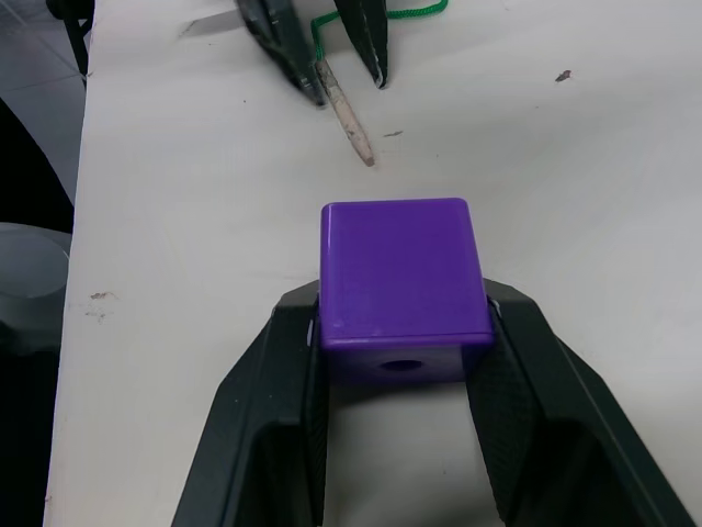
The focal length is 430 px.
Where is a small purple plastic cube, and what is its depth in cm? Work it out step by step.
Location: (403, 287)
Endpoints: (320, 295), (484, 288)
Span in the image = sqrt((484 - 320)**2 + (295 - 288)**2) = 164 px
Physical span ~ 2.9 cm
Depth = focal length * physical span / span in the image = 430 * 2.9 / 164 = 7.6 cm
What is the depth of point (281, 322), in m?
0.071
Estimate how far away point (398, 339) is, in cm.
7.1
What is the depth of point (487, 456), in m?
0.075
